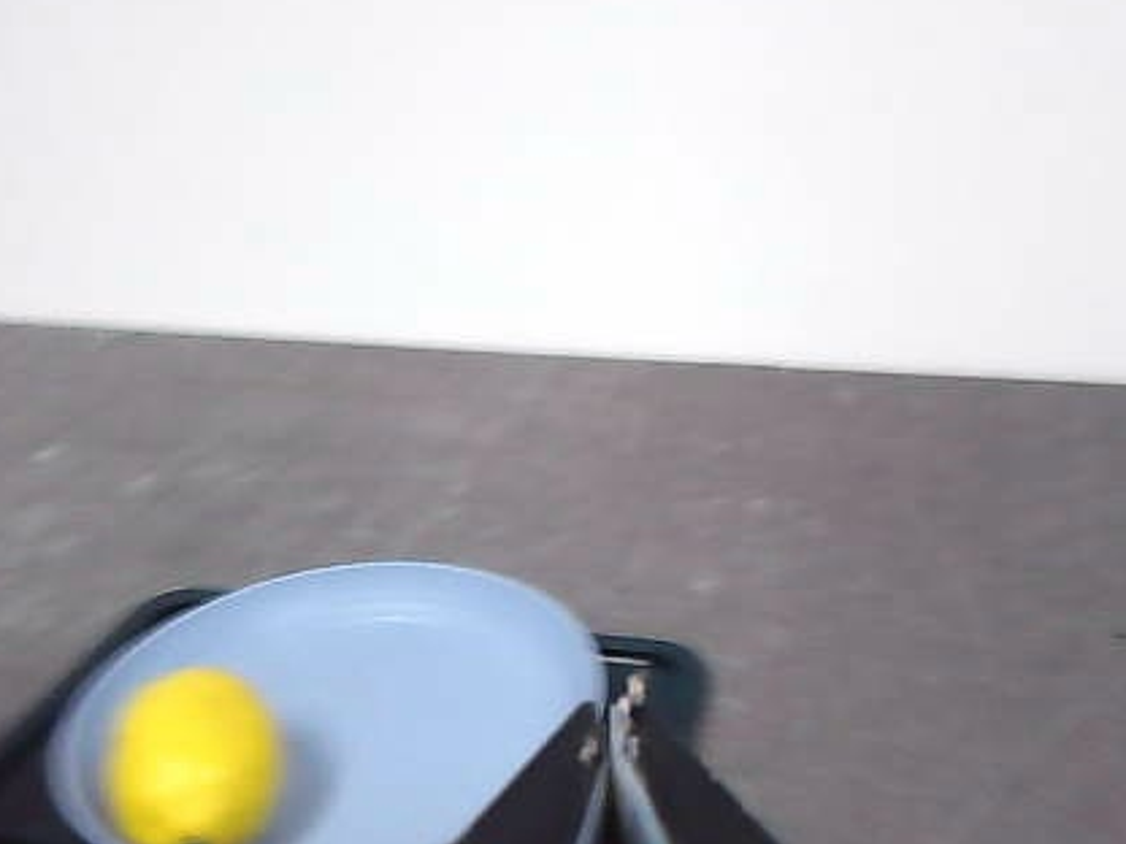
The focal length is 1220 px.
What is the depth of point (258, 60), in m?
0.809
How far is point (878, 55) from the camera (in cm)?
72.7
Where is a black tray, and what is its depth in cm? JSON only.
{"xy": [4, 812], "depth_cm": 45.4}
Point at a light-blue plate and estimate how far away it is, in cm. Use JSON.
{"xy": [412, 680], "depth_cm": 51.0}
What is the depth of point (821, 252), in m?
0.788
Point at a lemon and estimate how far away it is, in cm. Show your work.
Location: (196, 753)
Opposite edges: (112, 739), (276, 793)
Apparent size = √((276 - 112)² + (793 - 739)²) = 173 px
Physical size ≈ 5.7 cm
Distance from the camera = focal length · physical size / apparent size = 1220 · 5.7 / 173 = 40.2 cm
